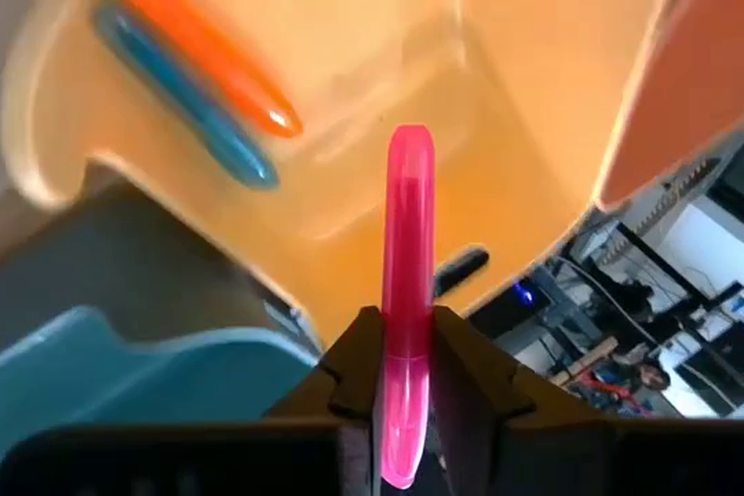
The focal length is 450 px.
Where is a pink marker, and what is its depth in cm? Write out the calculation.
Pixel: (407, 234)
Endpoints: (382, 305), (431, 308)
Size in the image = sqrt((431 - 382)**2 + (308 - 305)**2) = 49 px
Real size ~ 1.1 cm
Distance from the camera = focal length * real size / size in the image = 450 * 1.1 / 49 = 10.1 cm
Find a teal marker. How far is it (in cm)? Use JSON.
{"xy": [207, 131], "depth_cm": 15.8}
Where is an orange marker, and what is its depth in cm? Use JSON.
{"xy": [199, 55], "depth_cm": 13.7}
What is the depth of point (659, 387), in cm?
250.8
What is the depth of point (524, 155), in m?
0.222
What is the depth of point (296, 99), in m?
0.176
